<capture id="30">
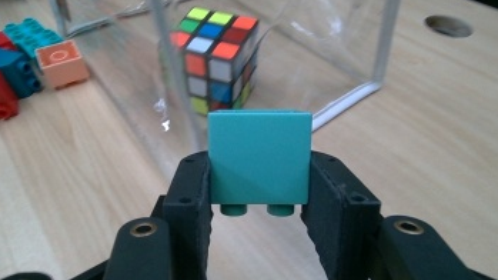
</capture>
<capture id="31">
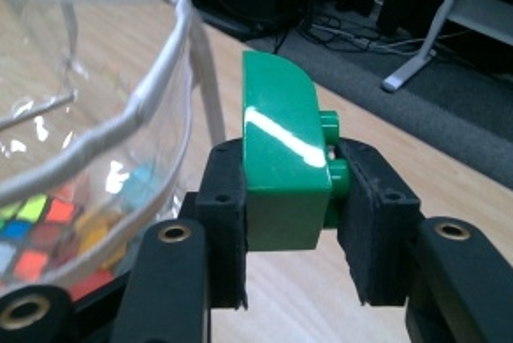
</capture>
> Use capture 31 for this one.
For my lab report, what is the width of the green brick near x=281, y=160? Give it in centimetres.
1.9 cm
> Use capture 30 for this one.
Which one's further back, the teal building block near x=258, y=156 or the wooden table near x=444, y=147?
the wooden table
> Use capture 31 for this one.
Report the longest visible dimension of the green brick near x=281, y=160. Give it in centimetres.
5.5 cm
